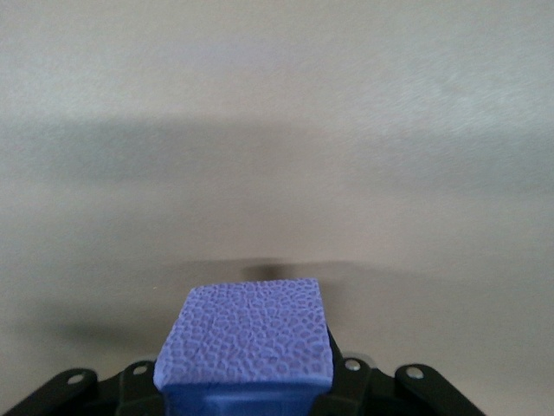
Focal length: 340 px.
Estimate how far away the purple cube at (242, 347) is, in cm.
11.8
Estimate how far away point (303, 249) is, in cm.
18.2
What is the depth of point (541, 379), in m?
0.19
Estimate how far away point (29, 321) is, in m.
0.20
